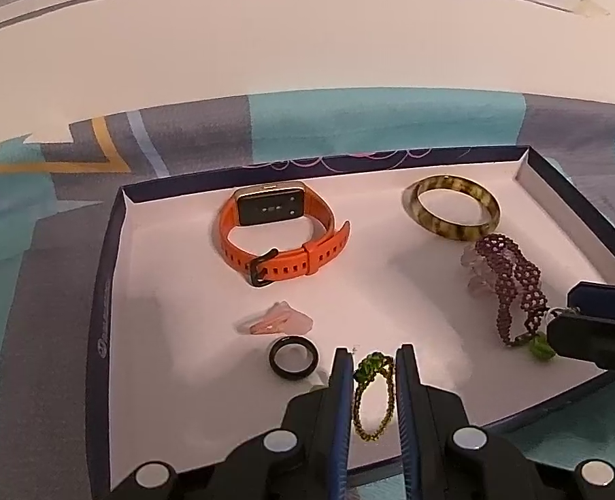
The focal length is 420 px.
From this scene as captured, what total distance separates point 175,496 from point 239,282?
6.17 inches

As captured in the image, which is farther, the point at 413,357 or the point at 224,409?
the point at 224,409

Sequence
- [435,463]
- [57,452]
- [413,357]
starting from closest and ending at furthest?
[435,463]
[413,357]
[57,452]

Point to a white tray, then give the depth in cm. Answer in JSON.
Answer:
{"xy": [150, 283], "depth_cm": 22.0}

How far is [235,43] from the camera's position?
28.1 centimetres

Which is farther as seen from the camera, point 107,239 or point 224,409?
point 107,239

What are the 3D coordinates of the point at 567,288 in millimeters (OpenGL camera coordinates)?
(157, -23, -219)

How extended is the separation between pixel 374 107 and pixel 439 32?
0.087 metres

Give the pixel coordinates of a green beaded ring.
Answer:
[373, 393]

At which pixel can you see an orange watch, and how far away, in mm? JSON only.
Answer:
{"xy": [280, 229], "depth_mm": 252}

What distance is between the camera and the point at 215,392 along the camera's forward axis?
174mm

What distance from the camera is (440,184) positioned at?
0.286 meters

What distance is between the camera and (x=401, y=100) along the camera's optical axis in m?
0.322

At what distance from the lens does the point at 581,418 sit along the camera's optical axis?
0.516 feet

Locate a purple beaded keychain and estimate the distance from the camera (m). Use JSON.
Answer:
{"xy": [514, 290], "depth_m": 0.195}

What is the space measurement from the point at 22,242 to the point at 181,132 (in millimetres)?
143

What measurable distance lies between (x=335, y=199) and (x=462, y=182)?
0.094 meters

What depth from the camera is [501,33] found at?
0.308m

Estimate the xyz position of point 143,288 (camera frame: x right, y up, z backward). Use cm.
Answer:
(-9.1, -2.0, -21.8)

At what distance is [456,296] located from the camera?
8.49 inches

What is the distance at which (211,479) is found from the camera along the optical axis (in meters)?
0.070

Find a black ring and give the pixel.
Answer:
[292, 356]

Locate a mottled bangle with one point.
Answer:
[454, 209]
